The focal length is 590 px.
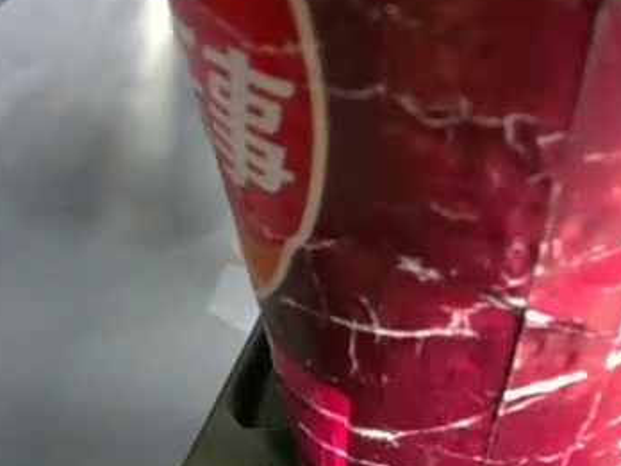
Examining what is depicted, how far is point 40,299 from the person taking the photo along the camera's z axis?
242mm

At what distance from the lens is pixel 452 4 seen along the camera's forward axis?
34 mm

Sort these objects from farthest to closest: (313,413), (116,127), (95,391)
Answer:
(116,127) → (95,391) → (313,413)

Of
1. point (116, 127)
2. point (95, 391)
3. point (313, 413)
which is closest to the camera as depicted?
point (313, 413)

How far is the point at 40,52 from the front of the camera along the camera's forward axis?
34.9 cm

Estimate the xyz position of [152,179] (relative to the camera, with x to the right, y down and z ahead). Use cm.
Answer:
(-7.5, -2.5, 29.7)

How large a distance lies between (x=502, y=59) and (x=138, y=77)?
0.34 meters

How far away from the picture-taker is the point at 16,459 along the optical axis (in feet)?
0.64

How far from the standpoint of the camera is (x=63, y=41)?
35.9cm

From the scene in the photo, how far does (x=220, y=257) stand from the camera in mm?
264

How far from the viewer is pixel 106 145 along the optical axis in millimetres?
309

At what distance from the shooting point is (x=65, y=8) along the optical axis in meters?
0.38

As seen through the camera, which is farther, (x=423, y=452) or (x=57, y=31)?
(x=57, y=31)

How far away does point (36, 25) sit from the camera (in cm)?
36.3

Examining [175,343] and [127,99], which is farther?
[127,99]

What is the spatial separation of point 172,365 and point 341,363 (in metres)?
0.18

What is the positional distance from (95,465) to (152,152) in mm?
163

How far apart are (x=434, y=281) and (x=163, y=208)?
0.25m

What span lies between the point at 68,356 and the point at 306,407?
7.28 inches

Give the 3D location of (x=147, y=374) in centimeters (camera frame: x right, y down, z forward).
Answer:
(-5.9, 5.2, 22.1)

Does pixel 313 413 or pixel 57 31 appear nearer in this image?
pixel 313 413

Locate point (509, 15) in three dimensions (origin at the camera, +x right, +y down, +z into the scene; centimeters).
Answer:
(1.2, -1.3, 3.4)

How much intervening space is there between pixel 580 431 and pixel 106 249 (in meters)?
0.24
